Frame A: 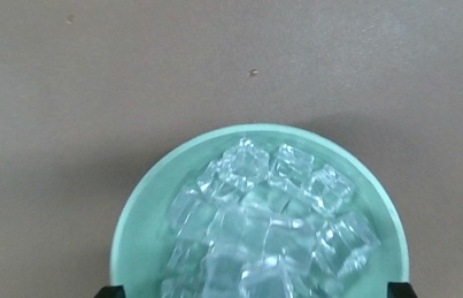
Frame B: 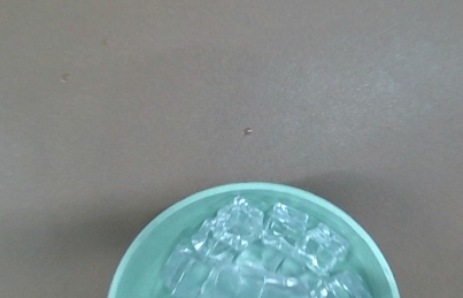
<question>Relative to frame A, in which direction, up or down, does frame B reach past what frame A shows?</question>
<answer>Up.</answer>
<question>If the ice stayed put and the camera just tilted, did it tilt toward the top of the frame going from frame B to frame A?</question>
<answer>No.</answer>
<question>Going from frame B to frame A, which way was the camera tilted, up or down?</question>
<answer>Down.</answer>
